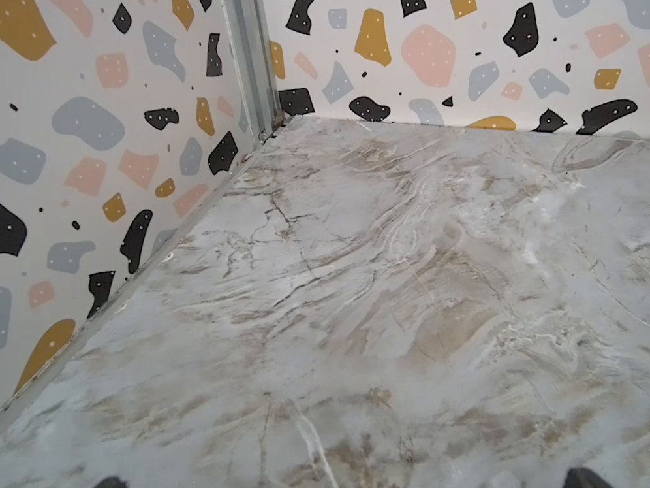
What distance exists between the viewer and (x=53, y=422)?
242 mm

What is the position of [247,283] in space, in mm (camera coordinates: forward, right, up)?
(307, -53, -26)

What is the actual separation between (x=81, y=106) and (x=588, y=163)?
1.381 feet

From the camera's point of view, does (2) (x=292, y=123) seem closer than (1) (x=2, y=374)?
No

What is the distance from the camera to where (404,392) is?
0.740 feet

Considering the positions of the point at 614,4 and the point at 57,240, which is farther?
the point at 614,4

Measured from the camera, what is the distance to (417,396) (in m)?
0.22

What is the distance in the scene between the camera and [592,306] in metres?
0.25

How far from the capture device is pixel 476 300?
26.9 cm

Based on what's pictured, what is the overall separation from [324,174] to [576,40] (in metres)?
0.27

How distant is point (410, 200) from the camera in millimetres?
363

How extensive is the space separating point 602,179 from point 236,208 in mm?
309

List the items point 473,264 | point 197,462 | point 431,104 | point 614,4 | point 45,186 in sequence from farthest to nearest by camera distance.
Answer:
1. point 431,104
2. point 614,4
3. point 45,186
4. point 473,264
5. point 197,462

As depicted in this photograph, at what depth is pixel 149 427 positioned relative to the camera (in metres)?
0.23

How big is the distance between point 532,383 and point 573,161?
0.788 feet

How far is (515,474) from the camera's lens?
0.619ft

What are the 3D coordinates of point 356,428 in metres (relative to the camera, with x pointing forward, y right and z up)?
(0.214, 0.016, -0.085)

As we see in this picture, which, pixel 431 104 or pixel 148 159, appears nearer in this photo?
pixel 148 159

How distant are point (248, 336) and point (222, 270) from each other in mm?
67

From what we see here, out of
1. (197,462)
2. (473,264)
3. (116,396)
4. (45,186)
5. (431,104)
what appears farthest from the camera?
(431,104)

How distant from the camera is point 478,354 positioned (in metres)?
0.24

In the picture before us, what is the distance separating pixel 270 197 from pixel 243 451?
0.729 feet

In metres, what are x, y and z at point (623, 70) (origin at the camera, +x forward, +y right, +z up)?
(0.414, 0.290, 0.156)
